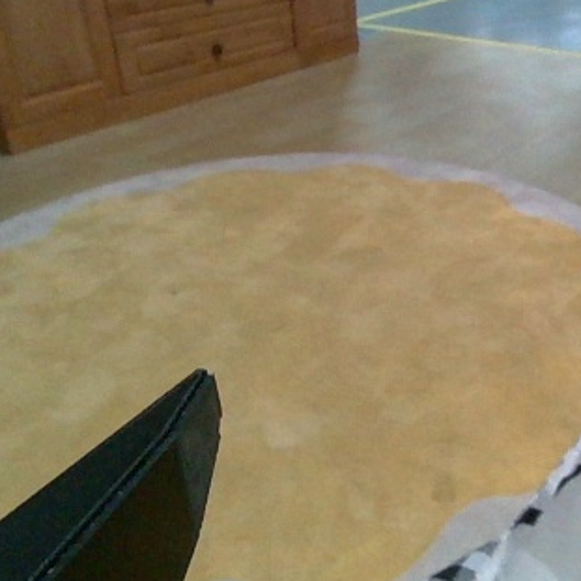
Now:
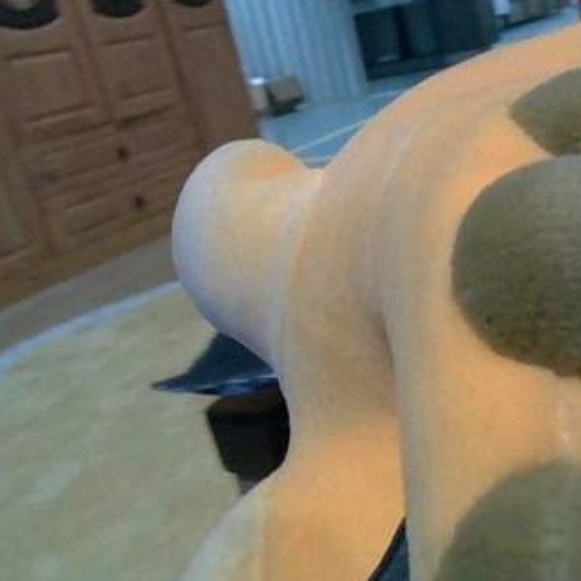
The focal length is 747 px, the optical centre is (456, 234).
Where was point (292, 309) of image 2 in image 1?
moved
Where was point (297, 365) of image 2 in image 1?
moved
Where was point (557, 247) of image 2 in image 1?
moved
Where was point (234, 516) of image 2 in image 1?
moved
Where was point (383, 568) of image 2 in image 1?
on the gripper
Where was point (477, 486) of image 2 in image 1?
moved
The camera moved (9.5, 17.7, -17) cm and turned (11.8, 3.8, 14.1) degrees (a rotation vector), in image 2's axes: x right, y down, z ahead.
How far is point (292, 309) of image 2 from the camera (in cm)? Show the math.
Same point in image 1: it moved, so can't triangulate
Depth by eye ≈ 13.0 cm
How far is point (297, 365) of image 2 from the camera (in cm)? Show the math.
Same point in image 1: it moved, so can't triangulate
Depth by eye ≈ 12.6 cm
